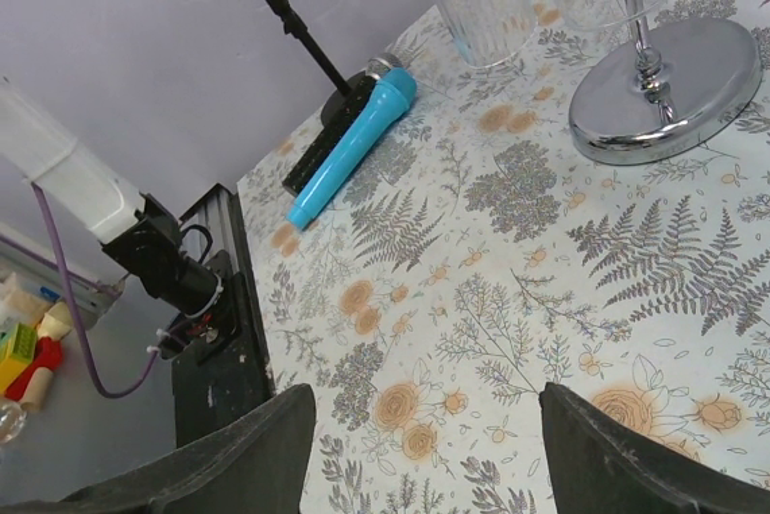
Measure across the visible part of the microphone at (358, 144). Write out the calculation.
Real span ≈ 23.2 cm
Edges: (300, 228), (408, 73)
Span in pixels = √((408 - 300)² + (228 - 73)²) = 189 px
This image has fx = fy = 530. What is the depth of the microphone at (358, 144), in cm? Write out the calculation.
Distance from the camera = focal length · real span / span in pixels = 530 · 23.2 / 189 = 65.1 cm
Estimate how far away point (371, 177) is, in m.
0.63
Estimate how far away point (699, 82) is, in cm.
39.3
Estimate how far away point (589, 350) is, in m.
0.35
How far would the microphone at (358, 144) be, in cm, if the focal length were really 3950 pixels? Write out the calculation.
Distance from the camera = focal length · real span / span in pixels = 3950 · 23.2 / 189 = 484.9 cm
